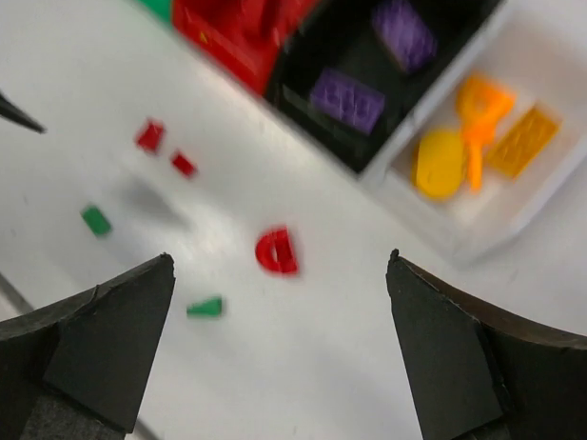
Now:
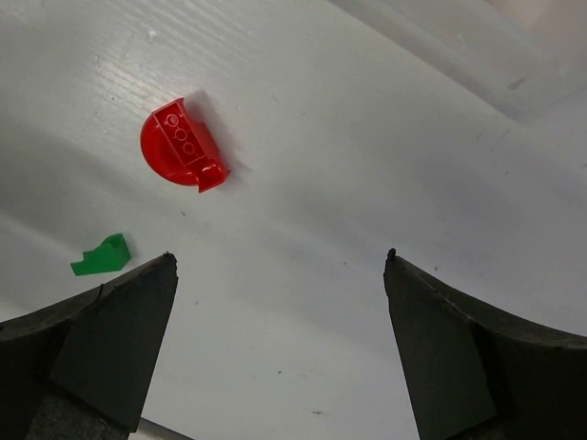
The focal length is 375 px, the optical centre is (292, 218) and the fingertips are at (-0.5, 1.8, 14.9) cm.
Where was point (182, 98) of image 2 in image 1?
[286, 225]
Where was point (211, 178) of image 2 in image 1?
[290, 270]
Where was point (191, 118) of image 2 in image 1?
[288, 236]
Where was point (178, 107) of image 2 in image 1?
[283, 229]
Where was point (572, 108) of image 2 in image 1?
[489, 269]
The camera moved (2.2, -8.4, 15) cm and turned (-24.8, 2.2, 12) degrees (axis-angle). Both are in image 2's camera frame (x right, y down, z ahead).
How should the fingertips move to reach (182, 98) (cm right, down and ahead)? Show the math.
In image 1: (286, 225)
Lens distortion: small
Corrected for the turn = (286, 225) rotated by (24.8, -2.2, -12) degrees = (254, 57)
Parallax in x = 254 - 182 = 72 px
Pixels from centre = 254 - 292 = -38 px
Depth = (focal length * move right - pixels from centre * move ahead) / parallax = (375 * 2.2 - (-38) * 15) / 72 = (825 - (-570)) / 72 = 1395 / 72 = 19.4 cm
Right of the camera = (x - centre x) * depth / focal length = (182 - 292) * 19.4 / 375 = -5.7 cm
Down from the camera = (y - centre y) * depth / focal length = (98 - 218) * 19.4 / 375 = -6.2 cm
From the fingertips = (right, down, depth) - fingertips = (-5.7, -6.2, 19.4) - (-0.5, 1.8, 14.9) = (-5.2, -8.0, 4.5) cm
Between the fingers? no
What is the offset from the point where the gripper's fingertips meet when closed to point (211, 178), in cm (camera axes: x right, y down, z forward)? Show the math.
In image 1: (290, 270)
Lens distortion: small
Corrected for the turn = (290, 270) rotated by (24.8, -2.2, -12) degrees = (269, 106)
Parallax in y = 106 - 178 = -72 px
Pixels from centre = 106 - 218 = -112 px
Depth = (focal length * move down - pixels from centre * move ahead) / parallax = (375 * (-8.4) - (-112) * 15) / (-72) = (-3150 - (-1680)) / (-72) = -1470 / (-72) = 20.4 cm
Right of the camera = (x - centre x) * depth / focal length = (211 - 292) * 20.4 / 375 = -4.4 cm
Down from the camera = (y - centre y) * depth / focal length = (178 - 218) * 20.4 / 375 = -2.2 cm
From the fingertips = (right, down, depth) - fingertips = (-4.4, -2.2, 20.4) - (-0.5, 1.8, 14.9) = (-3.9, -4.0, 5.5) cm
Between the fingers? no
